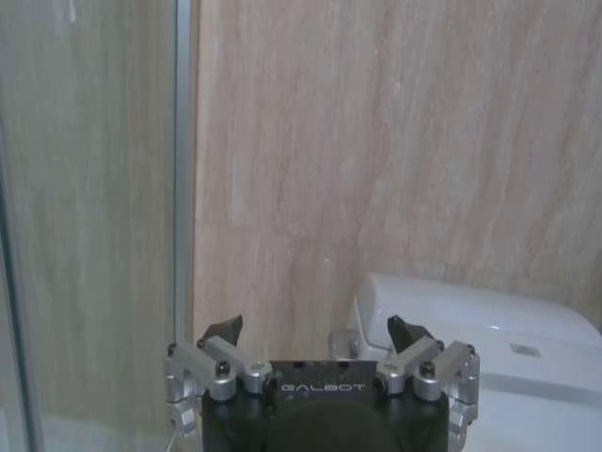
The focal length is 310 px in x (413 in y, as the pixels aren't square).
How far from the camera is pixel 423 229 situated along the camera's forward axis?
712 millimetres

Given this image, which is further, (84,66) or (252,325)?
(252,325)

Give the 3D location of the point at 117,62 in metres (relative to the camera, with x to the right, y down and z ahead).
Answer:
(-0.358, -0.246, 0.596)

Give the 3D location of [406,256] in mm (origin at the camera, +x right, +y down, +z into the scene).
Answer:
(248, 44, 722)

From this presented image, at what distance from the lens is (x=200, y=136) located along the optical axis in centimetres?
67.1

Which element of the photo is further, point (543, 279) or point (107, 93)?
point (543, 279)

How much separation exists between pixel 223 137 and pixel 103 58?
0.244 meters

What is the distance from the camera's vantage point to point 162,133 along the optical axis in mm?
631

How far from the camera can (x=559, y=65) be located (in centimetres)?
64.5

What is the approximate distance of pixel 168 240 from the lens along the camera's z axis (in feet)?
2.260

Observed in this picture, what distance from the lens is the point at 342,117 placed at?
0.676 meters

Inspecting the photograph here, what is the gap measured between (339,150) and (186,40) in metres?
0.342

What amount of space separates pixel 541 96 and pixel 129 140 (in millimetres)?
885

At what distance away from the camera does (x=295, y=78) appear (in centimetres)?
66.4

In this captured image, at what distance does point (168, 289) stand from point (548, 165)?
0.888m

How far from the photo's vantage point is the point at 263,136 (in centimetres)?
68.4
